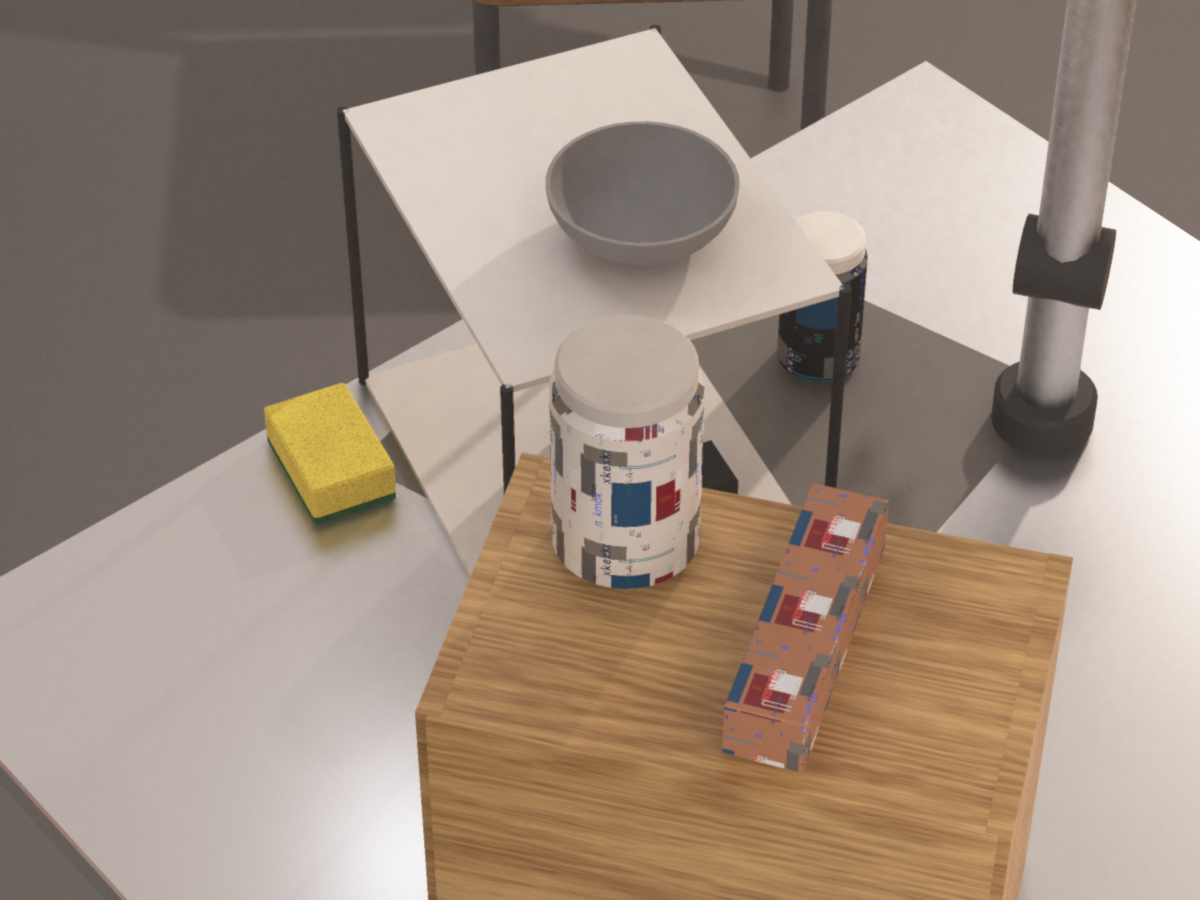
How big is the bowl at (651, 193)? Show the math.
Physical size ≈ 12.5 cm
Edges: (546, 193), (737, 193)
Size in pixels = 737 − 546 = 191 px
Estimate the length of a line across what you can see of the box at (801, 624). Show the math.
Physical size ≈ 5.2 cm
Edges: (762, 610), (849, 642)
Size in pixels = √((849 − 762)² + (642 − 610)²) = 93 px
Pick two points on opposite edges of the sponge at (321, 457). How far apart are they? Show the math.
Physical size ≈ 6.9 cm
Edges: (288, 476), (372, 429)
Size in pixels = √((372 − 288)² + (476 − 429)²) = 96 px
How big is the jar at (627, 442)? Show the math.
Physical size ≈ 15.9 cm
Edges: (627, 314), (627, 588)
Size in pixels = 588 − 314 = 274 px
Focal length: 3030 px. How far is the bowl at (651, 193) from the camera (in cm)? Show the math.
Depth = focal length × physical size / size in pixels = 3030 × 12.5 / 191 = 198.3 cm
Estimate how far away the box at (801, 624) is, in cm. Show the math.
Depth = focal length × physical size / size in pixels = 3030 × 5.2 / 93 = 169.4 cm
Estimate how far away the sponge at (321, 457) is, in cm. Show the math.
Depth = focal length × physical size / size in pixels = 3030 × 6.9 / 96 = 217.8 cm
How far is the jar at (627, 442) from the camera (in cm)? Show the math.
Depth = focal length × physical size / size in pixels = 3030 × 15.9 / 274 = 175.8 cm
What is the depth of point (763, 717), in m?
1.61
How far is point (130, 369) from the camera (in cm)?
361.4
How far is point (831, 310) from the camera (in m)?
2.21
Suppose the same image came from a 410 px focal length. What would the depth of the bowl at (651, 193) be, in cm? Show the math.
Depth = focal length × physical size / size in pixels = 410 × 12.5 / 191 = 26.8 cm
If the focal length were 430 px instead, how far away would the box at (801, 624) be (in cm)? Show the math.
Depth = focal length × physical size / size in pixels = 430 × 5.2 / 93 = 24.0 cm
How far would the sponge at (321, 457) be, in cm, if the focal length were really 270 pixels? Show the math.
Depth = focal length × physical size / size in pixels = 270 × 6.9 / 96 = 19.4 cm
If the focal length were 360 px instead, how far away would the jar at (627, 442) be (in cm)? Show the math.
Depth = focal length × physical size / size in pixels = 360 × 15.9 / 274 = 20.9 cm
